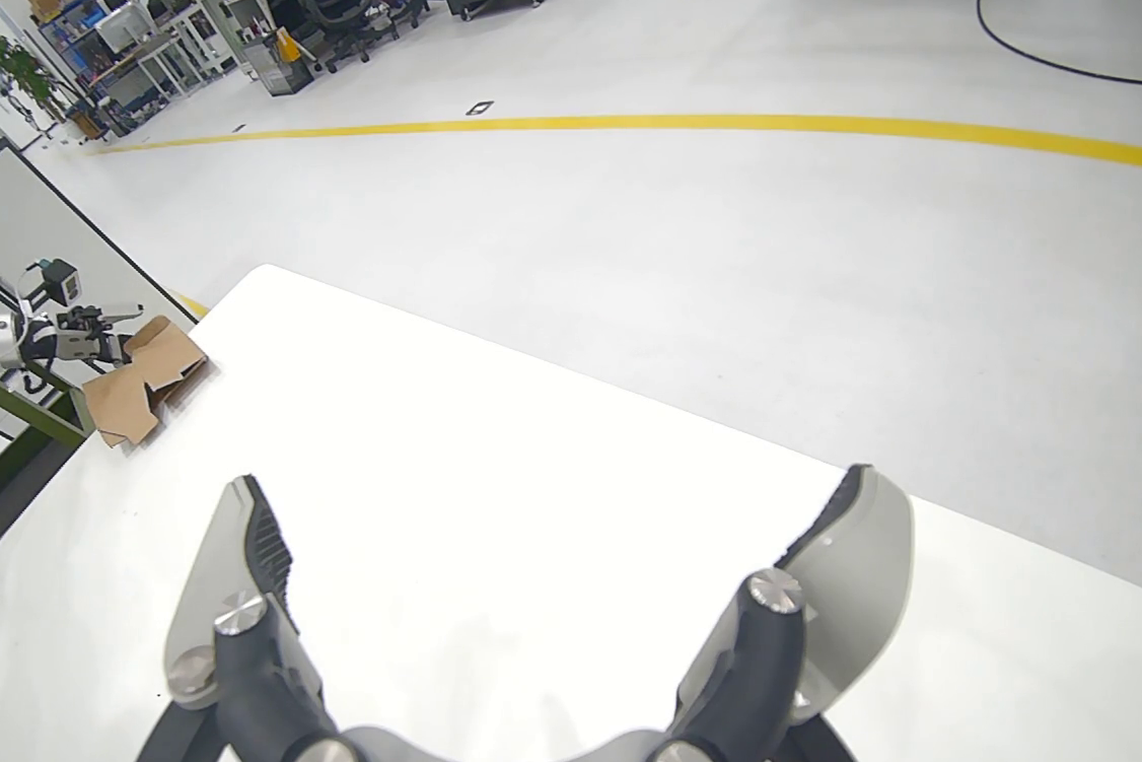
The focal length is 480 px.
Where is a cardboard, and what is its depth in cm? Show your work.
Pixel: (126, 397)
Edges: (98, 428), (188, 338)
Size in pixels = √((188 - 98)² + (428 - 338)²) = 127 px
True size ≈ 15.1 cm
Depth = focal length × true size / size in pixels = 480 × 15.1 / 127 = 57.1 cm
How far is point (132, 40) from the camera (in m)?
2.806
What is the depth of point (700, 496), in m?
0.310
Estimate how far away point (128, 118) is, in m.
3.242
